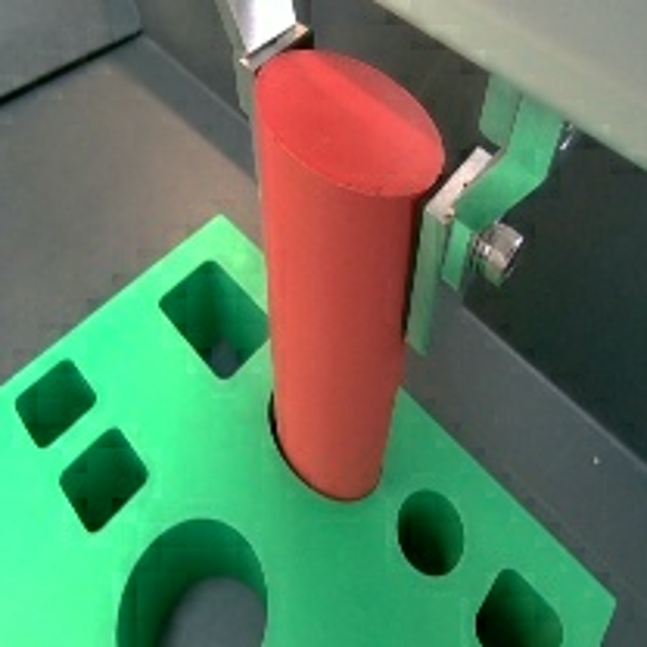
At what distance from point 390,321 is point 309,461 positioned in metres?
0.06

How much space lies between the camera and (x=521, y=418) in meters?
0.27

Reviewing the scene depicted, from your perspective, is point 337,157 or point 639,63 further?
point 337,157

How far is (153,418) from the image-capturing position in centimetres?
20.9

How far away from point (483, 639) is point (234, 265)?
18.0cm

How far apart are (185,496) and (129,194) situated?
0.22m

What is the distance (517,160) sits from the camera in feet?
0.33

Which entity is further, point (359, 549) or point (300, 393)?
point (359, 549)

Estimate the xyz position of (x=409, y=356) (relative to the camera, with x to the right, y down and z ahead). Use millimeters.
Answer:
(52, 15, 293)

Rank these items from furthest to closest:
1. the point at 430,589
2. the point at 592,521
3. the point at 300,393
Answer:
the point at 592,521 → the point at 430,589 → the point at 300,393

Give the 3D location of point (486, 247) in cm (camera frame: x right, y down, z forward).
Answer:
(3.8, -1.3, 11.3)

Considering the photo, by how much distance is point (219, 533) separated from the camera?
195 millimetres

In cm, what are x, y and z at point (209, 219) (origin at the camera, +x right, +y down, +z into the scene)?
(-8.0, -5.5, 34.7)

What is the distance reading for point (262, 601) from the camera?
0.21m

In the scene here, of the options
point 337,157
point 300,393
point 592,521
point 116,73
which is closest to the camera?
point 337,157

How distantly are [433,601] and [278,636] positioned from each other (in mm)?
57

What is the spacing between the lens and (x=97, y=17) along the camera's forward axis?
44.9 centimetres

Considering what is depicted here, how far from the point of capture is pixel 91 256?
327mm

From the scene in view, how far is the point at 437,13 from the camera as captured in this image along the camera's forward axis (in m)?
0.08

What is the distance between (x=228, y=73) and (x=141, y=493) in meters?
0.29

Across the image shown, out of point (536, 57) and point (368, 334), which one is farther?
point (368, 334)

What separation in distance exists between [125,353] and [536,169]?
7.44 inches

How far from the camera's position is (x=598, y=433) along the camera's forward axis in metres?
0.27
